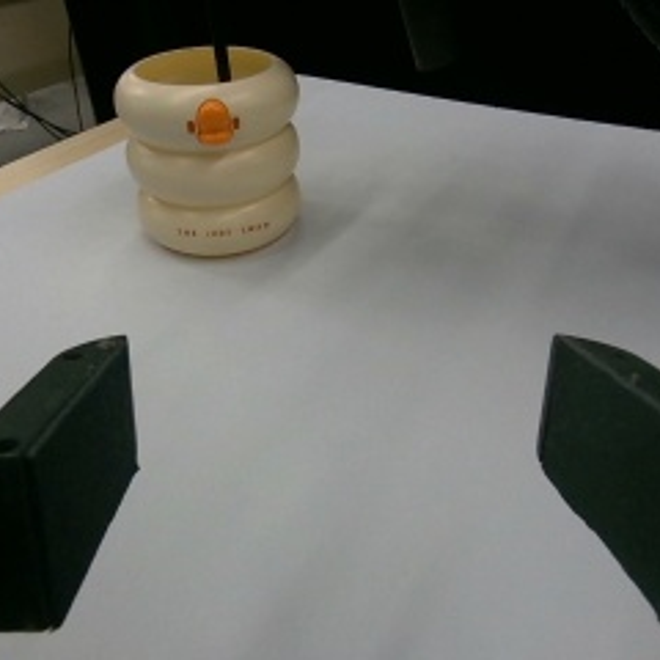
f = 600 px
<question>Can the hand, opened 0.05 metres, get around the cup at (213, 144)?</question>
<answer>No</answer>
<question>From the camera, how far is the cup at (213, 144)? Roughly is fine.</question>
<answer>30 centimetres</answer>
